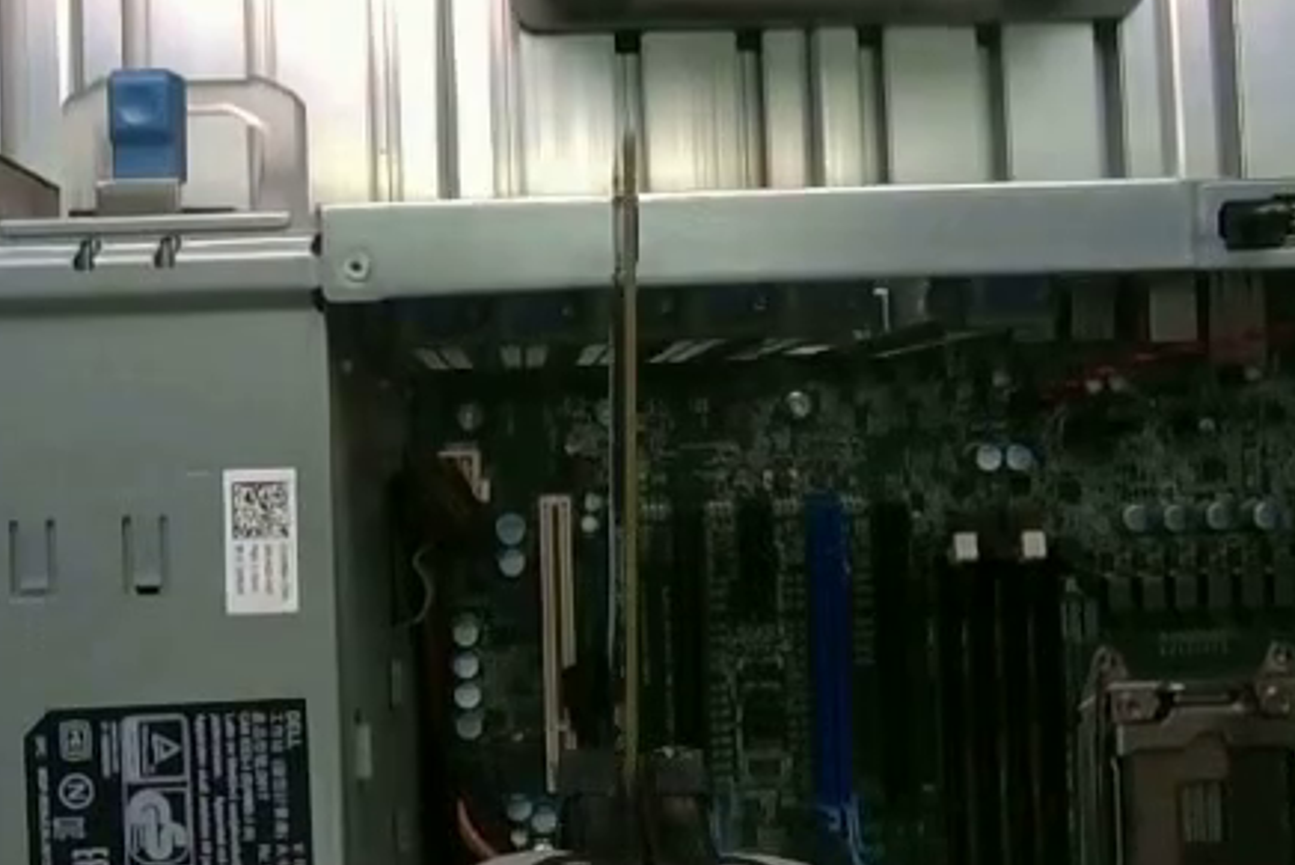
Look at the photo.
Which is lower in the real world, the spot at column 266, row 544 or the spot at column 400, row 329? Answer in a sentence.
Of the spot at column 266, row 544 and the spot at column 400, row 329, the spot at column 400, row 329 is lower.
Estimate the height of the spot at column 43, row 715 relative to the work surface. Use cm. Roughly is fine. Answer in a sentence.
Measured up from the work surface, the spot at column 43, row 715 is at 16 cm.
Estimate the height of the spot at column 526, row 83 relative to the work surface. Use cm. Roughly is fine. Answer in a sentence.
Relative to the work surface, the height of the spot at column 526, row 83 is 0 cm.
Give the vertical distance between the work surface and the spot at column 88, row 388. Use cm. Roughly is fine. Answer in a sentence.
The spot at column 88, row 388 is 16 cm above the work surface.
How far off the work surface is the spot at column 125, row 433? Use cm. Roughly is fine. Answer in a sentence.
The spot at column 125, row 433 is 16 cm above the work surface.
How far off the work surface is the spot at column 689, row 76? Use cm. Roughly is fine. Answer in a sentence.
The spot at column 689, row 76 is 0 cm above the work surface.
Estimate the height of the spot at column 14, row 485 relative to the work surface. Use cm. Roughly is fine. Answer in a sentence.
Measured up from the work surface, the spot at column 14, row 485 is at 16 cm.
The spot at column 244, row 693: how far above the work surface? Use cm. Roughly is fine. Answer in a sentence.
Measured up from the work surface, the spot at column 244, row 693 is at 16 cm.
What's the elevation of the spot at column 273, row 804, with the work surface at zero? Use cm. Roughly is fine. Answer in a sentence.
The spot at column 273, row 804 is 16 cm above the work surface.
